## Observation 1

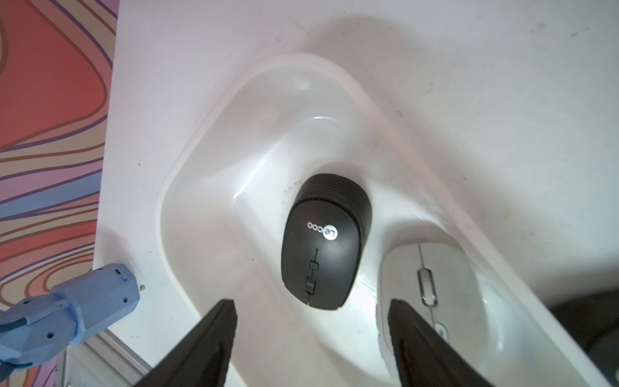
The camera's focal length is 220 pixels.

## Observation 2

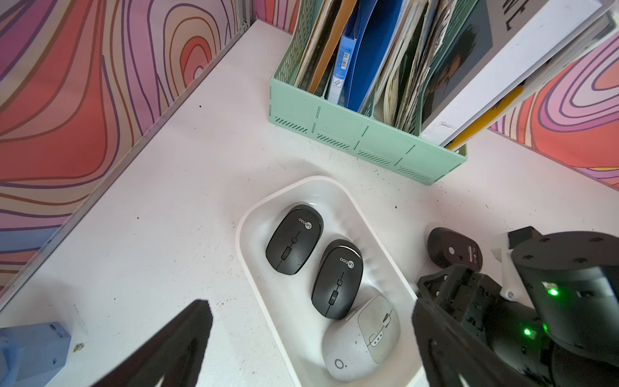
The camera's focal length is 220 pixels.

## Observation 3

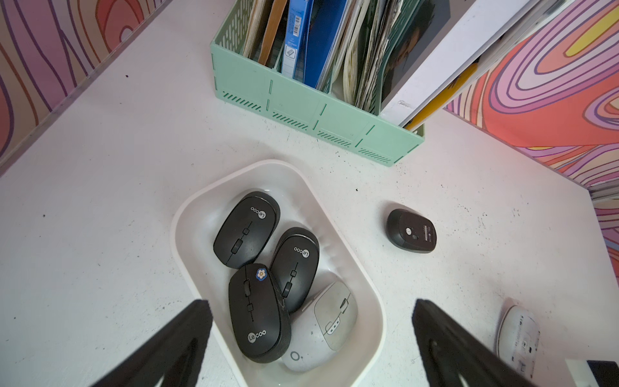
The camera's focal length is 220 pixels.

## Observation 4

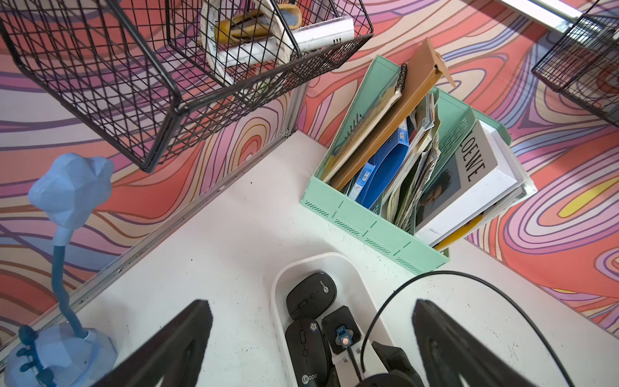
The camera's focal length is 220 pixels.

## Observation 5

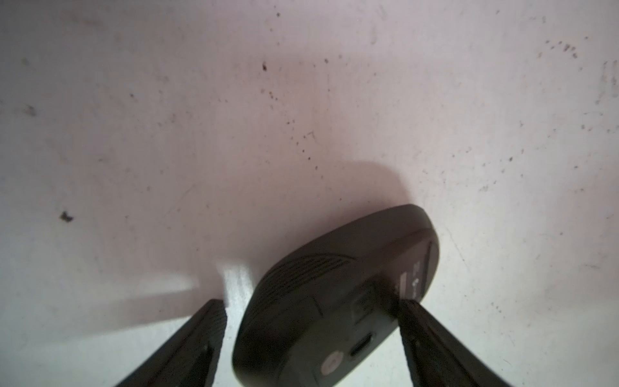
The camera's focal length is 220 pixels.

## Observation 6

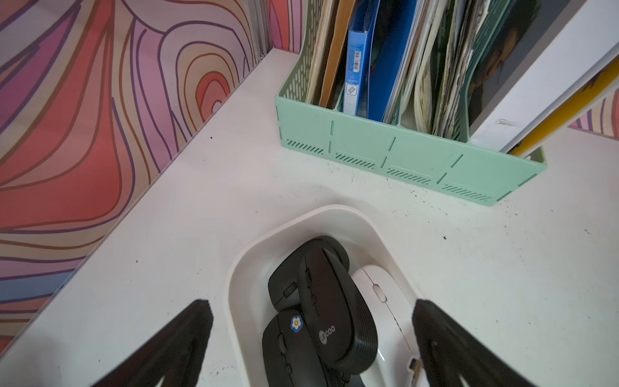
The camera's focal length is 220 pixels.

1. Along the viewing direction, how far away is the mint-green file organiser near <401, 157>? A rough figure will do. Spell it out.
two hundred ninety millimetres
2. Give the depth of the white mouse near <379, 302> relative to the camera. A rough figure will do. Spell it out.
one hundred ninety-six millimetres
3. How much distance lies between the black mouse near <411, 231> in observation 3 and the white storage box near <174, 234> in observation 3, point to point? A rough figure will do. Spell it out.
three hundred nineteen millimetres
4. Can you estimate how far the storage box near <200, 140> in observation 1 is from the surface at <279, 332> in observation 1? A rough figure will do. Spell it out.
one hundred sixty-two millimetres
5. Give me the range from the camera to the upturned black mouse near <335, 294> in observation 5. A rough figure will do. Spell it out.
seventy-four millimetres
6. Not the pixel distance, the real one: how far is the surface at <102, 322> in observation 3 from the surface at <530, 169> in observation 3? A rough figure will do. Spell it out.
eight hundred seventy millimetres
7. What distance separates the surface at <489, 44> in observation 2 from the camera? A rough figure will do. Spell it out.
two hundred forty-seven millimetres
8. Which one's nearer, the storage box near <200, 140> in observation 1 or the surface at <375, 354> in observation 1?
the storage box near <200, 140> in observation 1
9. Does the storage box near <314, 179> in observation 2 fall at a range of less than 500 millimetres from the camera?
yes
